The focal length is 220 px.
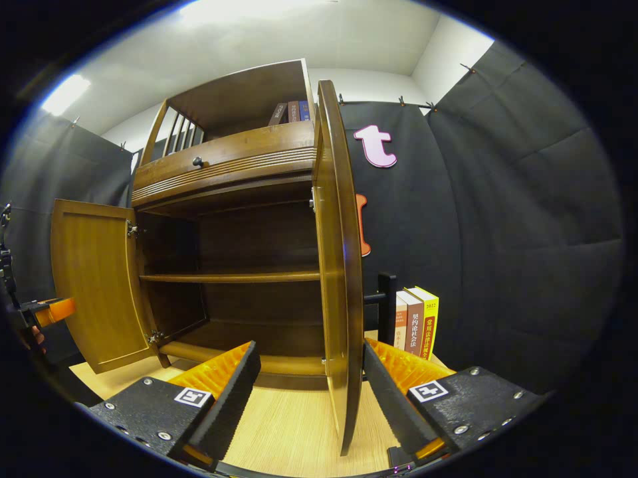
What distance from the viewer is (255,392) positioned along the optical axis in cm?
40.8

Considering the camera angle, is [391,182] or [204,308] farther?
[391,182]

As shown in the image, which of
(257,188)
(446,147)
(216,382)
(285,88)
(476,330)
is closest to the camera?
(216,382)

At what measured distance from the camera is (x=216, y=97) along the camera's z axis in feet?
2.030

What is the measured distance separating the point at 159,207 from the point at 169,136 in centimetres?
43.5

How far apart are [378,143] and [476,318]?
1114 mm

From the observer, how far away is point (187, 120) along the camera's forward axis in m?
0.743

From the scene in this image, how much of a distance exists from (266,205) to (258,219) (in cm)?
6.8

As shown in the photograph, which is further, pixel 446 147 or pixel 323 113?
pixel 446 147

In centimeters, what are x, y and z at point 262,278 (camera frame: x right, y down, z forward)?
(-11.5, 9.3, 42.0)

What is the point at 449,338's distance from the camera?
2.771ft

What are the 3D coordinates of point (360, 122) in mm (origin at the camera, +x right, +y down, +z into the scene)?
(243, -741, 1012)

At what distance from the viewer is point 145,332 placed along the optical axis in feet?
1.393

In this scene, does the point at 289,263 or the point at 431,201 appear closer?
the point at 289,263

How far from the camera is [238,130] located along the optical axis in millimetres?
864

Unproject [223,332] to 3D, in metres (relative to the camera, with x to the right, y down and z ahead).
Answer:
(-0.342, 0.385, 0.646)

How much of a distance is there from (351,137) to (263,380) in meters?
1.248

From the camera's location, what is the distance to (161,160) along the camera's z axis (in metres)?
0.464

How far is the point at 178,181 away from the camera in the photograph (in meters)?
0.450

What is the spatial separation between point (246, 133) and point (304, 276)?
1.357 ft

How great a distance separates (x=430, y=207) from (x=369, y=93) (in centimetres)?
94.5

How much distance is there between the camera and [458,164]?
868 mm

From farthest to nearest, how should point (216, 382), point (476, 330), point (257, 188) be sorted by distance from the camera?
point (476, 330) → point (257, 188) → point (216, 382)
